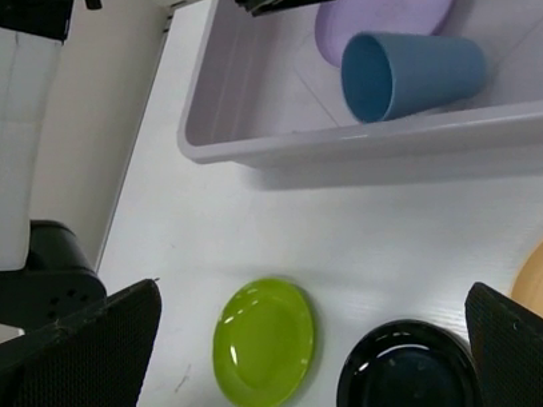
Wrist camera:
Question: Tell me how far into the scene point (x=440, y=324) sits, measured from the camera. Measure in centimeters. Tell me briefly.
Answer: Estimated at 48.2 cm.

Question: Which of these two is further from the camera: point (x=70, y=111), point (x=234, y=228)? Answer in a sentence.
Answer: Point (x=70, y=111) is deeper.

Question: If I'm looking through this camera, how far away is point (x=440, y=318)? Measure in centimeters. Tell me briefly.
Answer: Somewhere near 48.4 cm.

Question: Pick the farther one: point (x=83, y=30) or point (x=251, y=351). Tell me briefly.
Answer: Point (x=83, y=30), by depth.

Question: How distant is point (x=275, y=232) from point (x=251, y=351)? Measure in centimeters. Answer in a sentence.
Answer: That's roughly 14.7 cm.

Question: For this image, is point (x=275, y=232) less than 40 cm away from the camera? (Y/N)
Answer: N

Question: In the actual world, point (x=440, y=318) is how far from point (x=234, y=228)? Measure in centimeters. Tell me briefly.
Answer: Roughly 32.0 cm in a straight line.

